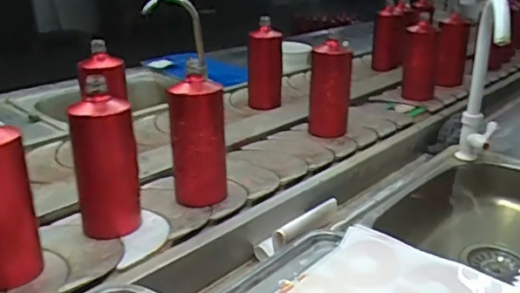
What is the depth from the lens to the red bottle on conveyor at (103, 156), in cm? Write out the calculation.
Edges: (94, 74), (115, 239)
Actual span across the line of sight ≈ 22.2 cm
Span in pixels = √((115 − 94)² + (239 − 74)²) = 166 px
Focal length ≈ 520 px
Distance from the camera = focal length × actual span / span in pixels = 520 × 22.2 / 166 = 69.5 cm
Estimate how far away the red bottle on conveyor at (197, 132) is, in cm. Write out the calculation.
Edges: (194, 58), (199, 207)
Actual span across the line of sight ≈ 22.0 cm
Span in pixels = √((199 − 194)² + (207 − 58)²) = 149 px
Distance from the camera = focal length × actual span / span in pixels = 520 × 22.0 / 149 = 76.8 cm
